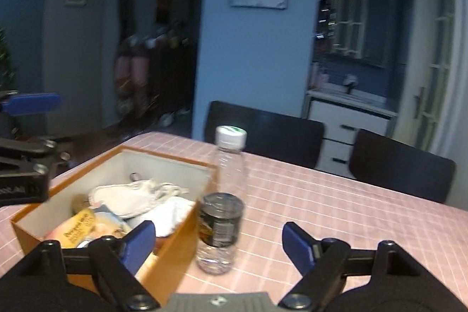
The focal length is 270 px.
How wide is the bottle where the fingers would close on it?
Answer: 5.5 centimeters
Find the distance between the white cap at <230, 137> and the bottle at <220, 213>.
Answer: 10.3 centimeters
